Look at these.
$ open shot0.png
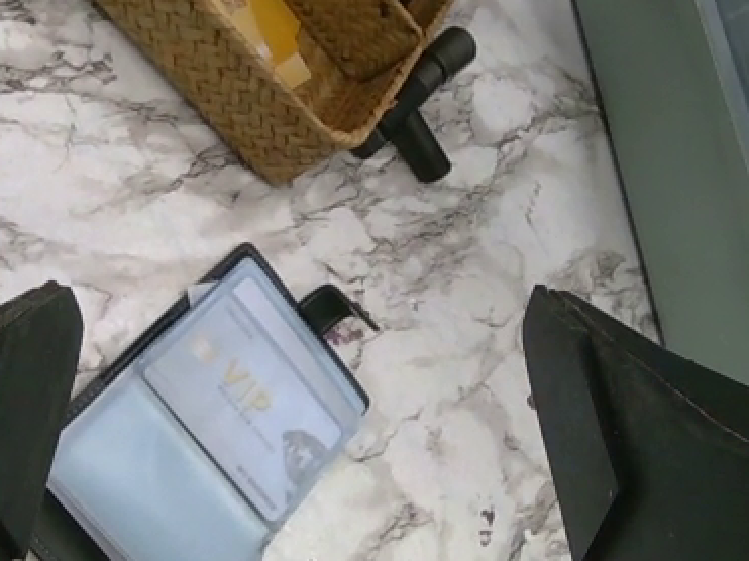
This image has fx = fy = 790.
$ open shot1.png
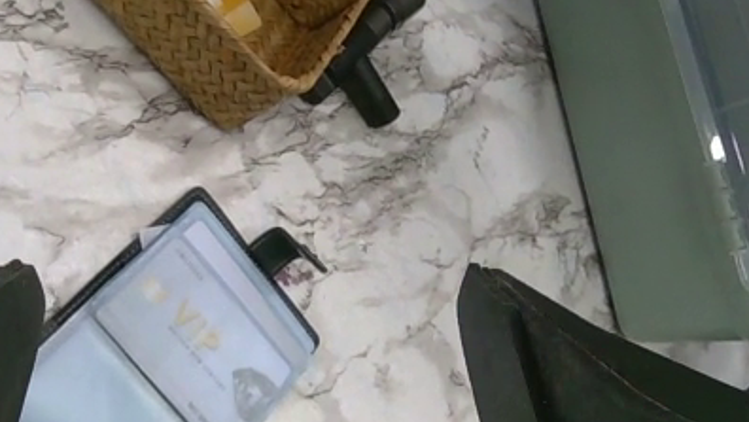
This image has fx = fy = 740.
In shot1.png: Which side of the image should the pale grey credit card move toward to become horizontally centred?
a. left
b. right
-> b. right
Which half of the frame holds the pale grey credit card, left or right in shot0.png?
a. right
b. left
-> b. left
